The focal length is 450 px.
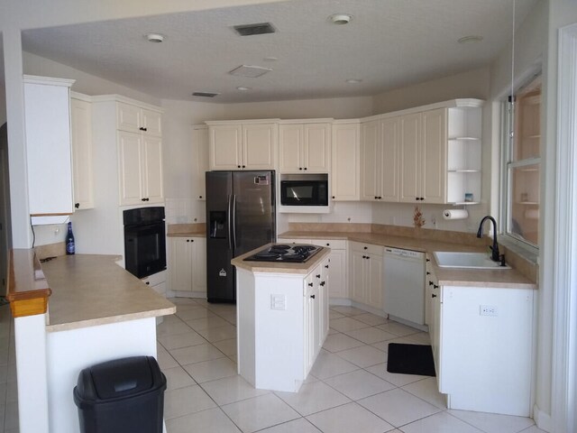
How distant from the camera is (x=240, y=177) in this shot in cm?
574

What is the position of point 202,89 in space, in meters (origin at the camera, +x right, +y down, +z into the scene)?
(-1.06, -1.56, 5.55)

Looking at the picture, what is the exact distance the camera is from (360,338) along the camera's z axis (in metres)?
4.52

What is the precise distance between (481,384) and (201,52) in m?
3.46

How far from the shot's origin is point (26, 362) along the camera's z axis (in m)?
1.97

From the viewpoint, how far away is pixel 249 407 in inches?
124

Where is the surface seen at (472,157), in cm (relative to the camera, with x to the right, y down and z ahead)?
(190, -61, 466)

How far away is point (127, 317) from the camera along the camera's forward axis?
231cm

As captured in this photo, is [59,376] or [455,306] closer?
[59,376]

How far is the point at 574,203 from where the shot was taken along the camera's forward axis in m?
2.63

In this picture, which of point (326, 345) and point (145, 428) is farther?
point (326, 345)

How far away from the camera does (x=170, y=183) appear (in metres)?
6.28

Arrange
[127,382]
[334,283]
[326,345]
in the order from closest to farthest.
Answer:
[127,382] → [326,345] → [334,283]

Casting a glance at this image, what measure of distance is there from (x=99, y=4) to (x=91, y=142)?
1561 millimetres

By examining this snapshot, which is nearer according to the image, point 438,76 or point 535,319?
point 535,319

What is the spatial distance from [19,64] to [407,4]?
2900mm

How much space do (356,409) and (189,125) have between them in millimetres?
4529

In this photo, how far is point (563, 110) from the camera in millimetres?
2652

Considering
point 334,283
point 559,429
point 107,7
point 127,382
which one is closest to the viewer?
point 127,382

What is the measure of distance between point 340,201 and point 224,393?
3.34 metres

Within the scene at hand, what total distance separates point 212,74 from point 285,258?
7.73 feet

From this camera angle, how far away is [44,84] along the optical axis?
362 centimetres

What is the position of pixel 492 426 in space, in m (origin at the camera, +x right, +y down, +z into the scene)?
(1.30, 1.33, 2.87)
